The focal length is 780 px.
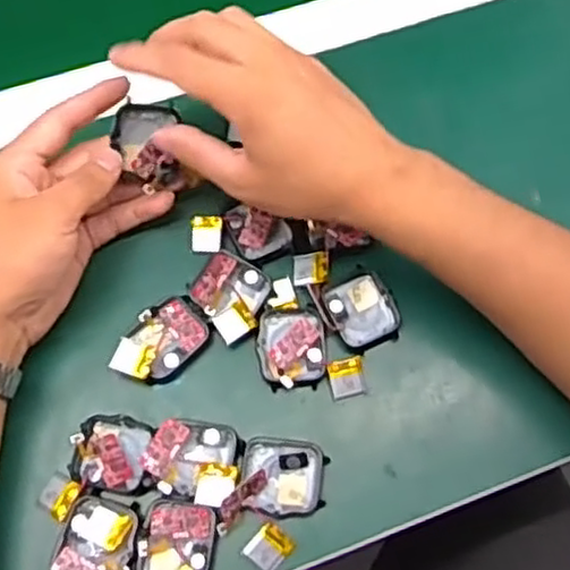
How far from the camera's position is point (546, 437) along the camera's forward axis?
422mm

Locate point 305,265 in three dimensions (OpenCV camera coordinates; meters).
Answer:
(0.012, -0.011, 0.455)

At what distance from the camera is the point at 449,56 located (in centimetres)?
51.1

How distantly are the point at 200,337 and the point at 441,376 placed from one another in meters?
0.139

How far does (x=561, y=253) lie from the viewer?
0.373 m

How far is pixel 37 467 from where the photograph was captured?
0.422m

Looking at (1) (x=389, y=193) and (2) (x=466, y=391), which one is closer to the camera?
(1) (x=389, y=193)

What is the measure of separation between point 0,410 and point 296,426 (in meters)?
0.156

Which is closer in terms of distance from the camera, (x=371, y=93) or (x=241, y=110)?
(x=241, y=110)

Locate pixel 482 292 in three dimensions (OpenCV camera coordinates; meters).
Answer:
(0.100, 0.004, 0.388)

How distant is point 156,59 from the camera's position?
0.382 m

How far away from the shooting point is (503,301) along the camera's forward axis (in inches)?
15.20

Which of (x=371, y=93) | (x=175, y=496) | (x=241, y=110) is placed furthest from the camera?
(x=371, y=93)

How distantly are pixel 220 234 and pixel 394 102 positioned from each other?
0.489 feet

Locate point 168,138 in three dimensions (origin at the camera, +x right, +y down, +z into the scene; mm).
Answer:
(-61, -77, 408)

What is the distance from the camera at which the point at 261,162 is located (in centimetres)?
38.0

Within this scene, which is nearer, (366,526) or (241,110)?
(241,110)

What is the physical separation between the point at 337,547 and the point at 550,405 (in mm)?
139

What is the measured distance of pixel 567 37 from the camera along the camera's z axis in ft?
1.655

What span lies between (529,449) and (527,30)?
275 millimetres

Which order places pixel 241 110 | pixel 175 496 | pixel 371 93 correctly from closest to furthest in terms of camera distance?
pixel 241 110 < pixel 175 496 < pixel 371 93

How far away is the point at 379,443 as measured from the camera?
430 millimetres

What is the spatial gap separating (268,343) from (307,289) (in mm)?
39
